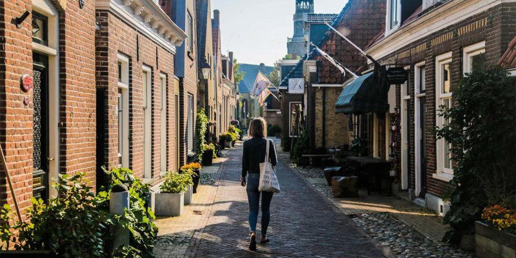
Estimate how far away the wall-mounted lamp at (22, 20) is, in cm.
546.9
